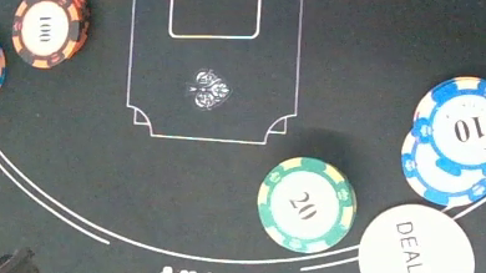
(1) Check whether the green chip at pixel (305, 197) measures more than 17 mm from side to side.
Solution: yes
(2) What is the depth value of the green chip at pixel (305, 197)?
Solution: 203 mm
